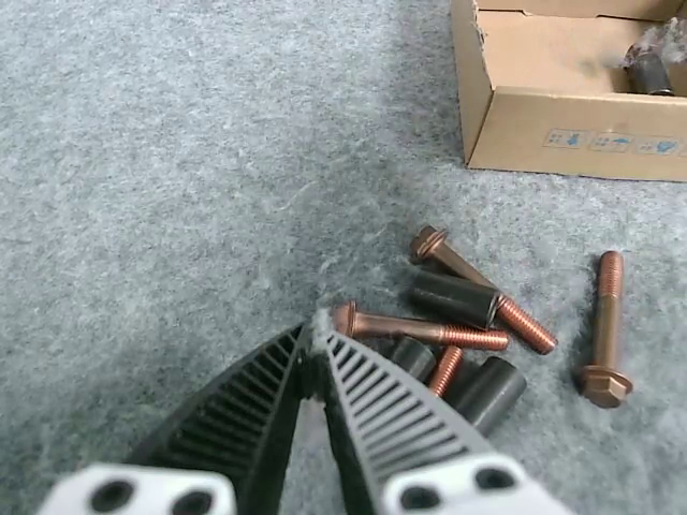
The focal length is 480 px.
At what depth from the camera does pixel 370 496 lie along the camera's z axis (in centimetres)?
7.4

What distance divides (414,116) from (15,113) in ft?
0.750

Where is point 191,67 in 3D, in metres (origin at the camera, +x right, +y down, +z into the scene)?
(-0.095, -0.118, 0.301)

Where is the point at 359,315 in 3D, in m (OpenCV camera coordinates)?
(0.006, 0.024, 0.200)

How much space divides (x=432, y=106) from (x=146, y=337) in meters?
0.199

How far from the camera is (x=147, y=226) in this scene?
0.233m

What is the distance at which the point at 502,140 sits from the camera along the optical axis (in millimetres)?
239

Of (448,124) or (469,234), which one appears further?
(448,124)

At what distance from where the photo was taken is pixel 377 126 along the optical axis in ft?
0.904

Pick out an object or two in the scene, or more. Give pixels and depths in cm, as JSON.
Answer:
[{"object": "lone bolt", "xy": [607, 327], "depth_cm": 20.3}, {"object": "short sleeve", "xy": [456, 299], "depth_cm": 20.1}]

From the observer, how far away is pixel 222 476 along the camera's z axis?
79 millimetres

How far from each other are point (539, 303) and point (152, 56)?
0.270 m

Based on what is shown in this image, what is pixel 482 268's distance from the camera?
0.737ft

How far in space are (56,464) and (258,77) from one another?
22.7cm

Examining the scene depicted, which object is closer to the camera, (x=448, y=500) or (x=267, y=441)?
(x=448, y=500)

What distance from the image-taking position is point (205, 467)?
0.264ft

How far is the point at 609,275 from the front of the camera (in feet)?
0.717

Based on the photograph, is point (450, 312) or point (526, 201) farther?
point (526, 201)
